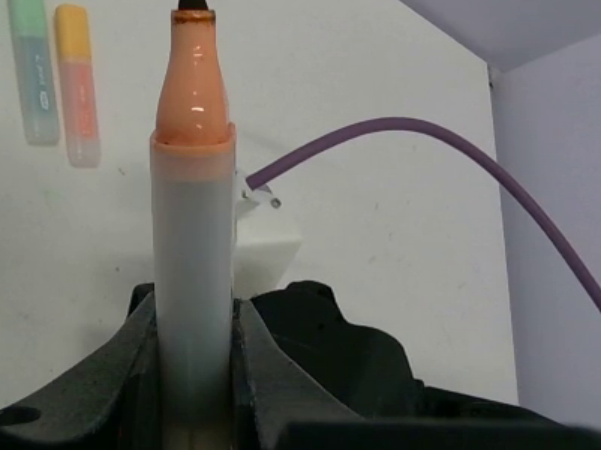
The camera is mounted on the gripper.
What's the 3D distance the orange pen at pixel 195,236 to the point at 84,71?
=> roughly 36.5cm
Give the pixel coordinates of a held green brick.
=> held green brick not visible
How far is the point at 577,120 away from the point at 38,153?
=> roughly 77.2cm
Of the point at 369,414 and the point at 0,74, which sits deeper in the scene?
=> the point at 0,74
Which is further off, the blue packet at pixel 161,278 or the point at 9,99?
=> can't see any blue packet
